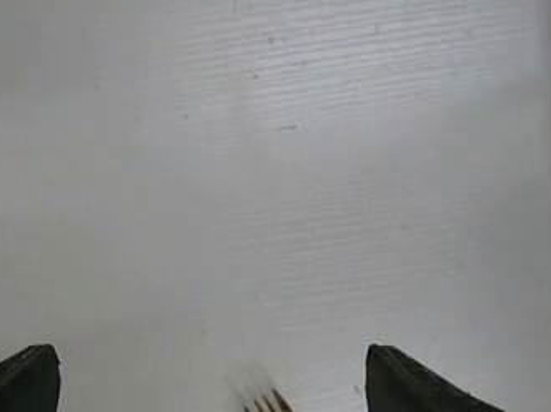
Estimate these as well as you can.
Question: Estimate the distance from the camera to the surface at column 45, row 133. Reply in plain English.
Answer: Somewhere near 31.5 cm.

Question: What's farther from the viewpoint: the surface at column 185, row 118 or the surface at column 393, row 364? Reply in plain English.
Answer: The surface at column 185, row 118 is deeper.

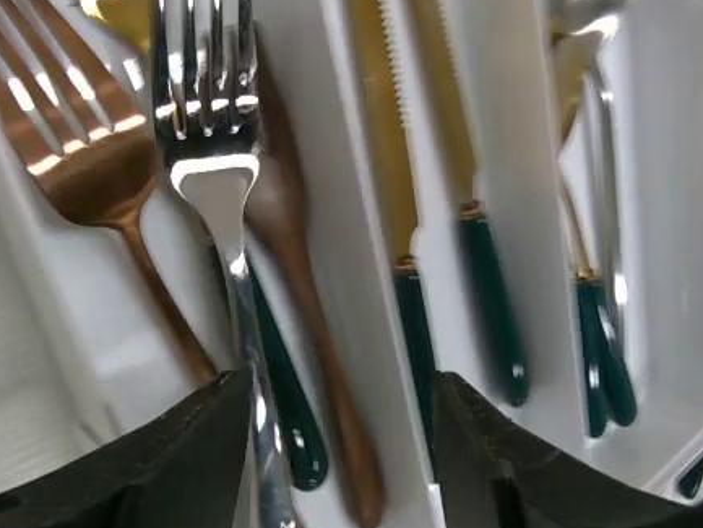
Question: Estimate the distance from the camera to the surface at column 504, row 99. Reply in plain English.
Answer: Somewhere near 22.6 cm.

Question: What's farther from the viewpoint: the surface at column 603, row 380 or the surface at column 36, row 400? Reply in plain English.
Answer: The surface at column 603, row 380 is deeper.

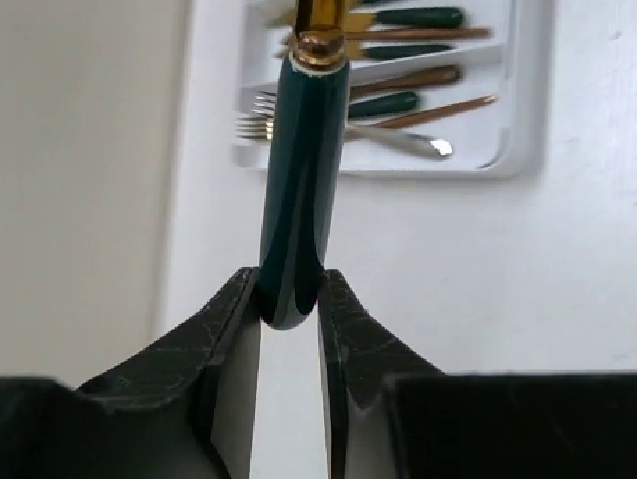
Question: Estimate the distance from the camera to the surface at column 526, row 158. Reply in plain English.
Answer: Somewhere near 36.2 cm.

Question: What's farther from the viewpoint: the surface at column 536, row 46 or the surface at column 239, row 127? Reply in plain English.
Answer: The surface at column 239, row 127 is deeper.

